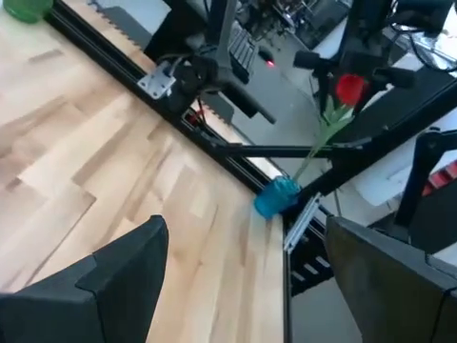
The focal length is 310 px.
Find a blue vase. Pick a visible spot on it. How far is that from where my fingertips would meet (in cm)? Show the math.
Where the fingertips would meet: pixel (250, 228), depth: about 11.0 cm
Blue vase: pixel (277, 196), depth: about 67.2 cm
Ahead = object depth - fingertip depth = 67.2 - 11.0 = 56.2 cm
Right of the fingertips: about 11.1 cm
Down from the fingertips: about 3.0 cm
Total distance = sqrt(ahead^2 + right^2 + down^2) = sqrt(56.2^2 + 11.1^2 + 3.0^2) = 57.4 cm
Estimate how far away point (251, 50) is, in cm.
118.0
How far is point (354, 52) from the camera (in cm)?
45.5
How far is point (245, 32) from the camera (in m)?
1.27
